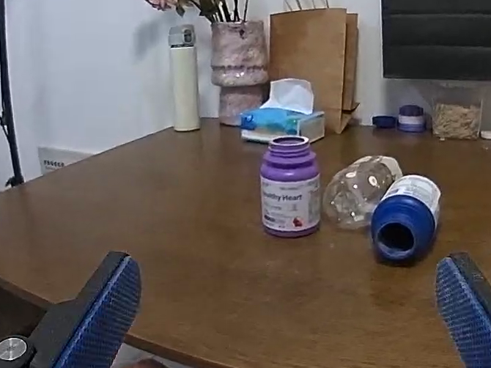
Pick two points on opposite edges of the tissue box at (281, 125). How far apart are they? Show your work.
Real size ≈ 16.2 cm
Endpoints: (241, 125), (325, 125)
Size in pixels = 325 − 241 = 84 px
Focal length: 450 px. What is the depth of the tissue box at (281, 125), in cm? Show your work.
Distance = focal length × real size / size in pixels = 450 × 16.2 / 84 = 86.8 cm
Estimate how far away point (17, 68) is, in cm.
146.6
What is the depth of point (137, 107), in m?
1.28
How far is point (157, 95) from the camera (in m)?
1.24
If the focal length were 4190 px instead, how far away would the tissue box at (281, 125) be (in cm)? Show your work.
Distance = focal length × real size / size in pixels = 4190 × 16.2 / 84 = 808.1 cm
